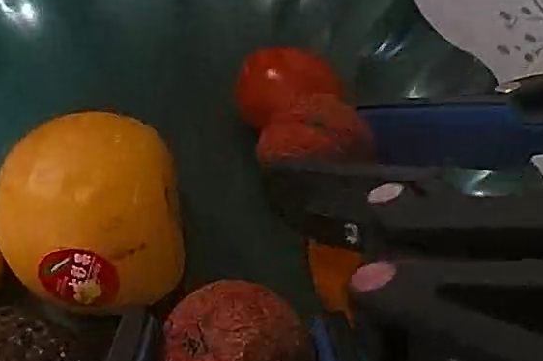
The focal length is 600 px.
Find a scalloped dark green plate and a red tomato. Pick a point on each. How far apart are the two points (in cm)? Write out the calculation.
Scalloped dark green plate: pixel (144, 24), depth ≈ 21.0 cm
Red tomato: pixel (273, 77), depth ≈ 18.1 cm
Offset across the image ≈ 5.1 cm
Depth offset = 21.0 - 18.1 = 2.9 cm
Straight-line distance = sqrt(offset across the image^2 + depth offset^2) = sqrt(5.1^2 + 2.9^2) = 5.9 cm
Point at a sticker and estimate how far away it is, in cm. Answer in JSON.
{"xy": [80, 277], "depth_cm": 13.8}
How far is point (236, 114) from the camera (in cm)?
20.1
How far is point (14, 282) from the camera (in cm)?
16.9
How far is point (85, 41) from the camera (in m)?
0.206
